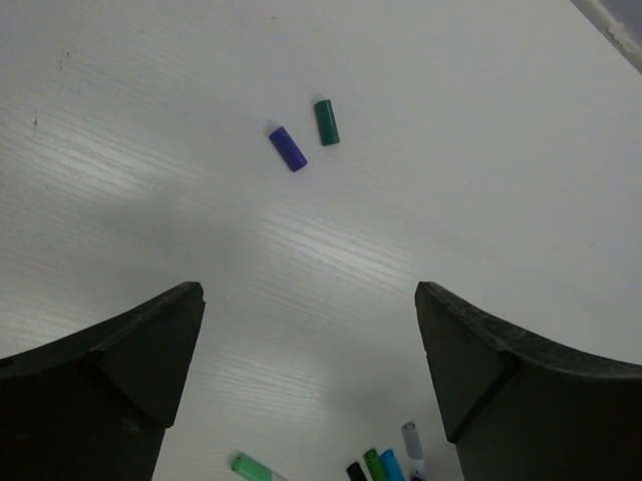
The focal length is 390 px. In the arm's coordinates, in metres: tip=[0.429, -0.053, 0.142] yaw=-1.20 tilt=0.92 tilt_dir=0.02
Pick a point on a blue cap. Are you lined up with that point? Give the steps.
Blue cap: pixel (282, 140)
Where the gripper would land, going straight down: (239, 262)
Gap right in the picture ≈ 0.027 m
Gap up in the picture ≈ 0.081 m
Picture right, in the arm's axes = (cos(yaw), sin(yaw)) = (cos(-1.20), sin(-1.20)) = (0.362, -0.932)
Picture up, in the arm's axes = (-sin(yaw), cos(yaw)) = (0.932, 0.362)
Move = gap right × picture right + gap up × picture up = 0.027 × (0.362, -0.932) + 0.081 × (0.932, 0.362) = (0.085, 0.004) m
Goal = tip + move = (0.429, -0.053) + (0.085, 0.004) = (0.514, -0.049) m
Distance to move = √(0.085² + 0.004²) = 0.085 m
Lined up (within 0.02 m)? 0.085 ≥ 0.02, so no
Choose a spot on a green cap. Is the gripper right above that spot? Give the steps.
Green cap: pixel (244, 466)
Where the gripper would land, going straight down: (239, 262)
Gap right in the picture ≈ 0.000 m
Gap up in the picture ≈ -0.145 m
Picture right, in the arm's axes = (cos(yaw), sin(yaw)) = (cos(-1.20), sin(-1.20)) = (0.362, -0.932)
Picture up, in the arm's axes = (-sin(yaw), cos(yaw)) = (0.932, 0.362)
Move = gap right × picture right + gap up × picture up = 0.000 × (0.362, -0.932) + (-0.145) × (0.932, 0.362) = (-0.135, -0.052) m
Goal = tip + move = (0.429, -0.053) + (-0.135, -0.052) = (0.294, -0.105) m
Distance to move = √((-0.135)² + (-0.052)²) = 0.145 m
Lined up (within 0.02 m)? 0.145 ≥ 0.02, so no
